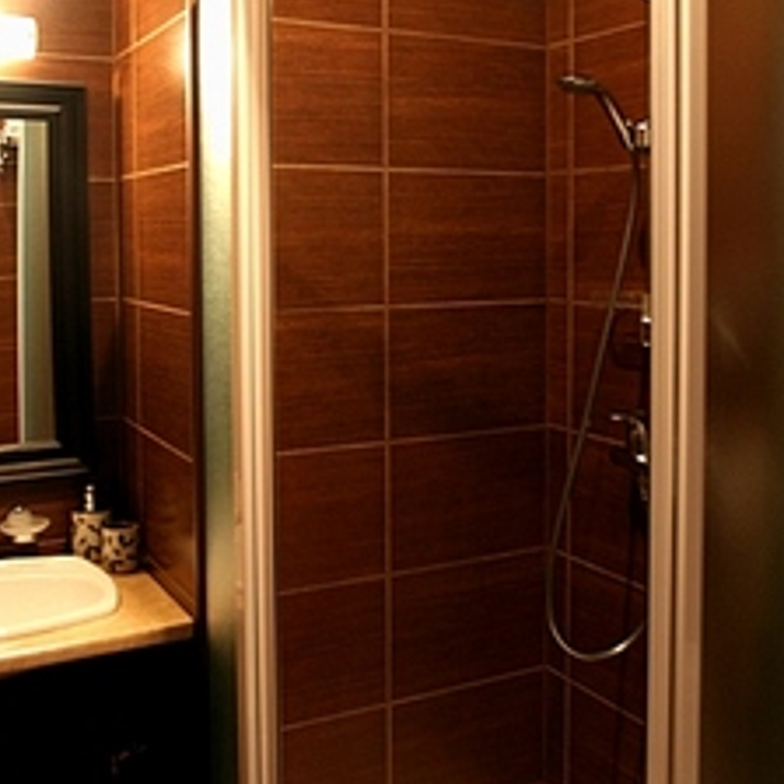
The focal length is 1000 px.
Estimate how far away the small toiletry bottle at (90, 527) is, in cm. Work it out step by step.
Edge pixels: (93, 483), (78, 557)
Physical size ≈ 17.6 cm
Apparent size = √((93 - 78)² + (557 - 483)²) = 76 px
Distance = focal length × physical size / apparent size = 1000 × 17.6 / 76 = 231.6 cm
